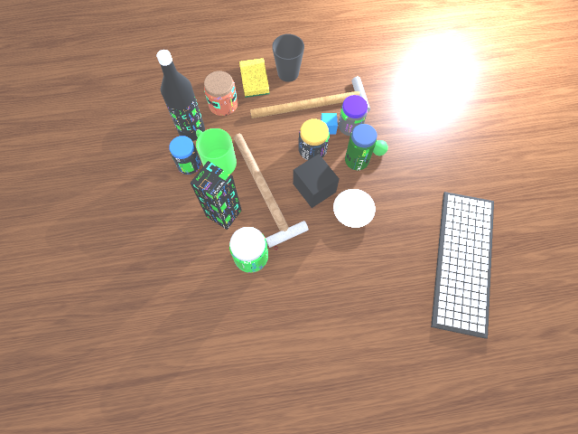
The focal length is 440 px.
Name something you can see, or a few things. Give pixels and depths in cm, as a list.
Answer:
- cup (288, 51): 128.9 cm
- sponge (254, 78): 128.8 cm
- keyboard (463, 266): 109.3 cm
- mug (216, 147): 122.0 cm

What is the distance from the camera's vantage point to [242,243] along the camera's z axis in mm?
1018

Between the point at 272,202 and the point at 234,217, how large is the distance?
0.347ft

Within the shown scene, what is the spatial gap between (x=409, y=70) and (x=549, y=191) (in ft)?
1.717

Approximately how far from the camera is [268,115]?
126.2cm

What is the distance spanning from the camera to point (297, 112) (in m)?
1.277

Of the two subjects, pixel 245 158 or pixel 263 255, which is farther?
pixel 245 158

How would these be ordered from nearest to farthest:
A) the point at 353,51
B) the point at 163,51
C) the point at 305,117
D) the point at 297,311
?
the point at 163,51
the point at 297,311
the point at 305,117
the point at 353,51

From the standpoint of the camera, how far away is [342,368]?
102.2cm

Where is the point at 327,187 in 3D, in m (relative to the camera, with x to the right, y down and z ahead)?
(0.096, -0.074, 1.107)

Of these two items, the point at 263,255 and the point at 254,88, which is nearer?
the point at 263,255

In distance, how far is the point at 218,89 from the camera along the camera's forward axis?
1184 mm

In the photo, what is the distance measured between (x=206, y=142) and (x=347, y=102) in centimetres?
38.8

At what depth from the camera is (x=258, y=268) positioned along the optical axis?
1080 millimetres

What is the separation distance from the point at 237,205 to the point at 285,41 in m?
0.509

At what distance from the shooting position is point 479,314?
1.051m

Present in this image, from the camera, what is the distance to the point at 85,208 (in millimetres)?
1168

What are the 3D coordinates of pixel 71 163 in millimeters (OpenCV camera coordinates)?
(-599, -148, 1217)
